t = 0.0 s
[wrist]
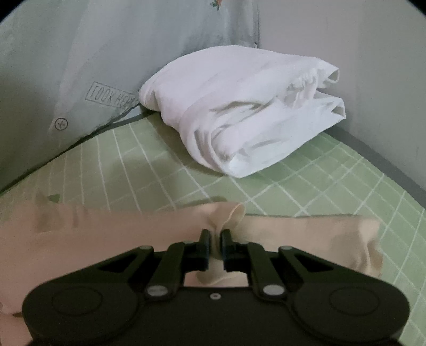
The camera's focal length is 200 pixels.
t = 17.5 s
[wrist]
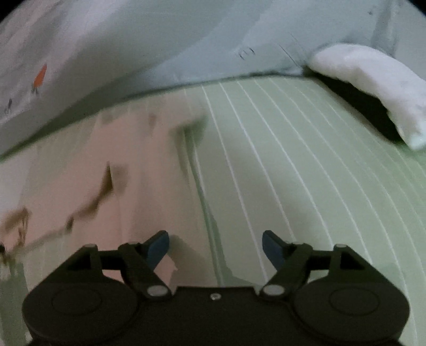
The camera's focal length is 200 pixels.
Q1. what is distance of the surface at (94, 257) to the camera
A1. Maybe 0.072 m.

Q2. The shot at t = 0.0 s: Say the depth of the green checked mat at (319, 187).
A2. I'd say 0.224 m.

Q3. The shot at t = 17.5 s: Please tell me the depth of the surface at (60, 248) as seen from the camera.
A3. About 0.179 m.

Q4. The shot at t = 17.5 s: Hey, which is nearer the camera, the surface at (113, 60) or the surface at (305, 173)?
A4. That would be the surface at (305, 173).

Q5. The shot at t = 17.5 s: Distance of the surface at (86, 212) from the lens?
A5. Its depth is about 0.195 m.

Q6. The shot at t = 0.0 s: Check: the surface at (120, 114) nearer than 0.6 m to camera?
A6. yes

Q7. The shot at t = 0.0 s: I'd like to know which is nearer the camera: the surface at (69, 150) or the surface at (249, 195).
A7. Looks like the surface at (249, 195).

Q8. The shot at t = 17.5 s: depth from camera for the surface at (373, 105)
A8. Looks like 0.257 m.

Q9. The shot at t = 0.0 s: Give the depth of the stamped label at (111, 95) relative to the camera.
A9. 0.321 m.

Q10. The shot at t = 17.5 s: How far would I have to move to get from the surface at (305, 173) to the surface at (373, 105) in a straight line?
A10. 0.224 m or so.

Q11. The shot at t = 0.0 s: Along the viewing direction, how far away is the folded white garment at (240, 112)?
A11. It's 0.156 m away.

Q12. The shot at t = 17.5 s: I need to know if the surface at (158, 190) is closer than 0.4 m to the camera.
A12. yes

